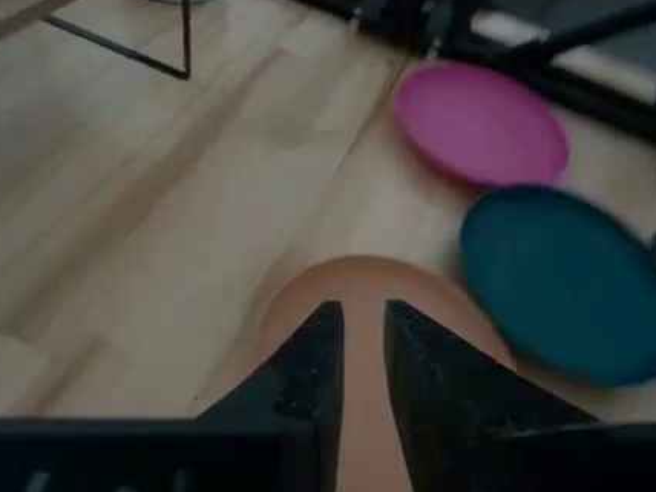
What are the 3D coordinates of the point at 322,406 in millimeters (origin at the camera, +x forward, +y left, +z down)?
(64, 1, 21)

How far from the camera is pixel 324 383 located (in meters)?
0.069

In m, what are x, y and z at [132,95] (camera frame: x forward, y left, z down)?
(0.486, 0.194, -0.149)

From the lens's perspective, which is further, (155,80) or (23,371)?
(155,80)

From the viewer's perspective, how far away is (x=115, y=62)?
510 mm

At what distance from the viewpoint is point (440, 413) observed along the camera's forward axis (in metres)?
0.071

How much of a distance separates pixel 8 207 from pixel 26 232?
0.030m

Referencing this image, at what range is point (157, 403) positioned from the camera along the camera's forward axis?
1.061 feet

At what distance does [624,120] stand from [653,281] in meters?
0.272

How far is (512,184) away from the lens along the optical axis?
473mm

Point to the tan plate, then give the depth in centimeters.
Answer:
[367,287], 40.8 centimeters

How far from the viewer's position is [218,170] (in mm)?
452

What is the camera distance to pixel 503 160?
0.536 meters

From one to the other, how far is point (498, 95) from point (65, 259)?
0.501 metres

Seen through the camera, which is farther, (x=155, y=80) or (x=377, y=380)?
(x=155, y=80)

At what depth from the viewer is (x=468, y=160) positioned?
0.521 metres

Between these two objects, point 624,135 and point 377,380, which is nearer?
point 377,380

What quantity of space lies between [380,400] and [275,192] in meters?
0.205
